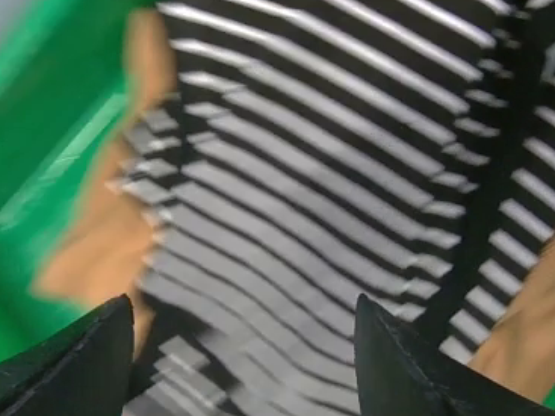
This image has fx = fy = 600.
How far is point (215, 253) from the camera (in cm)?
20.5
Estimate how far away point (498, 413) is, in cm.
7.8
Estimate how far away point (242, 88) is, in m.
0.189
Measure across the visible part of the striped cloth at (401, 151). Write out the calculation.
Actual span ≈ 14.6 cm
Edge pixels: (158, 5), (548, 240)
Apparent span = √((548 − 158)² + (240 − 5)²) = 455 px
